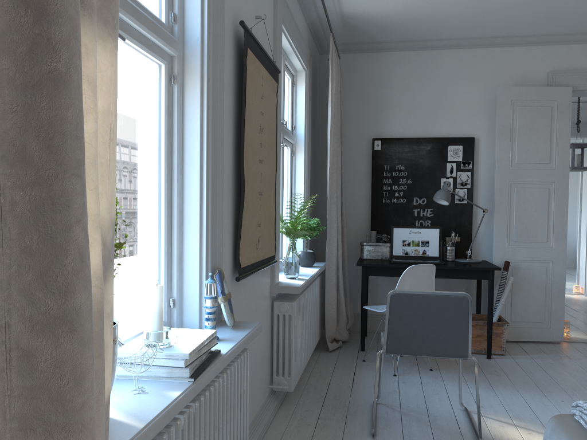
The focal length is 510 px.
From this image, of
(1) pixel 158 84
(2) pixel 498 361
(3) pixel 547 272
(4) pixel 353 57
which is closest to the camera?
(1) pixel 158 84

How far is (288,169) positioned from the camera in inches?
165

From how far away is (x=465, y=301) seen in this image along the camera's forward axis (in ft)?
8.48

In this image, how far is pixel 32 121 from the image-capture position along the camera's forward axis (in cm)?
59

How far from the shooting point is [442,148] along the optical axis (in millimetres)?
4825

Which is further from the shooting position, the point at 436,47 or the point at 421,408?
the point at 436,47

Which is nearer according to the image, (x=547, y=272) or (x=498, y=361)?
(x=498, y=361)

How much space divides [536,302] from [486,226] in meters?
0.82

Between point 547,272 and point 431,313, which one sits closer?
point 431,313

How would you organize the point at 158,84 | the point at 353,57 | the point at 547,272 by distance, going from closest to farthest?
the point at 158,84 → the point at 547,272 → the point at 353,57

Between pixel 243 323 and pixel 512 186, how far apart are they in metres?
3.51

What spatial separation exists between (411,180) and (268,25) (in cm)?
248

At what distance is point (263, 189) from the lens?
8.68 feet

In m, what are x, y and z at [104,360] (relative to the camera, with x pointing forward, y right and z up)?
(0.73, -0.27, -0.19)

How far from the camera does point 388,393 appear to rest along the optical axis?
336 cm

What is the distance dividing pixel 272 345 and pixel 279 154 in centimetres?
118

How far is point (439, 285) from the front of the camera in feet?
16.2

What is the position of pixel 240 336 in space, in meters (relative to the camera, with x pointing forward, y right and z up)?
(1.81, -0.19, -0.38)

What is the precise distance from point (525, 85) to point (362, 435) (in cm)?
363

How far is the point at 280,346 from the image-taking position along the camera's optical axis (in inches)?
121

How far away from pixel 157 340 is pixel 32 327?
31.2 inches

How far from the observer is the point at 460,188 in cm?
481

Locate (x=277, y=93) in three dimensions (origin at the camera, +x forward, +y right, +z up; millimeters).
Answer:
(2948, -95, 787)
